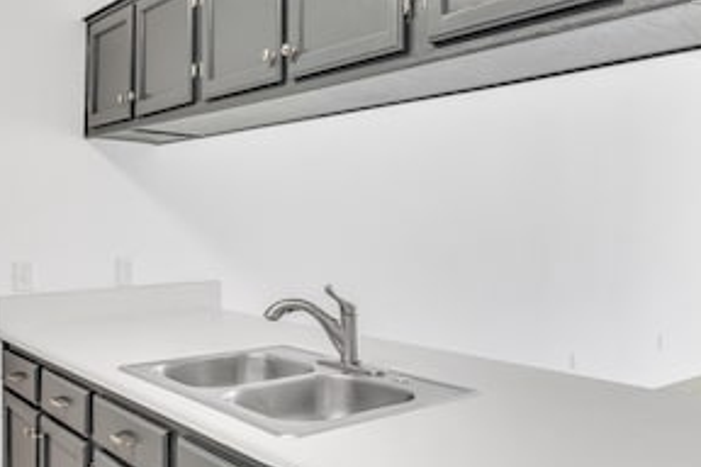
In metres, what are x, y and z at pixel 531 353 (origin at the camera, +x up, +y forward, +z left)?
(-0.64, 3.97, -0.96)

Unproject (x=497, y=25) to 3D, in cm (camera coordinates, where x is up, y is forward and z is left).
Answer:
(38, 138, -27)

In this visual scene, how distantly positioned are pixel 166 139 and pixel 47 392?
1.09 metres

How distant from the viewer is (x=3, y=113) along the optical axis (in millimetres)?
2825

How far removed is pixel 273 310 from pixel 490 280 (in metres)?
1.95

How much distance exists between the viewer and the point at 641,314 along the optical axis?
474 centimetres

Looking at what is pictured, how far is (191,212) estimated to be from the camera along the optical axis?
10.4ft

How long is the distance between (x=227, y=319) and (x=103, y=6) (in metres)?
1.27

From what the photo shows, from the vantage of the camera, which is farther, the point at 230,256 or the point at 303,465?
the point at 230,256

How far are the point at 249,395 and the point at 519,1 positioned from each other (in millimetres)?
1103

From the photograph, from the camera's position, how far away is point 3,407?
2.78 m

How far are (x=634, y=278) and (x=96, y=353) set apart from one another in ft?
11.5

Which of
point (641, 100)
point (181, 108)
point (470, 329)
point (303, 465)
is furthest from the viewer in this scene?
point (641, 100)

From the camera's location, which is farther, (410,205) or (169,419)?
(410,205)

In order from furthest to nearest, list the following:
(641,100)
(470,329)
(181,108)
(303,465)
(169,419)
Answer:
(641,100) → (470,329) → (181,108) → (169,419) → (303,465)

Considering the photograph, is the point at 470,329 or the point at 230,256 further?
the point at 470,329

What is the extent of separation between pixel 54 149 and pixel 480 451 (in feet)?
7.39

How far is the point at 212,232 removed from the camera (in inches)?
124

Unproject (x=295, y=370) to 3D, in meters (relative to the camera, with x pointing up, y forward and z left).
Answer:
(-0.41, 2.21, 0.16)

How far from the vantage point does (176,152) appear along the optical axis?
3.14 metres

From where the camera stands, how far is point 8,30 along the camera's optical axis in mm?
2853

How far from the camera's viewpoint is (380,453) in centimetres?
126

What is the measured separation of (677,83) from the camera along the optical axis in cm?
523
